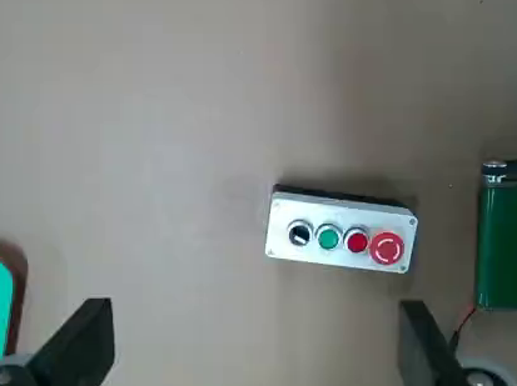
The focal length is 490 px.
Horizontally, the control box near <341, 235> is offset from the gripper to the right.
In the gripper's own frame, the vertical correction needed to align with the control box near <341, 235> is 0.096 m down.
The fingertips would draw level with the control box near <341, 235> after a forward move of 0.391 m.
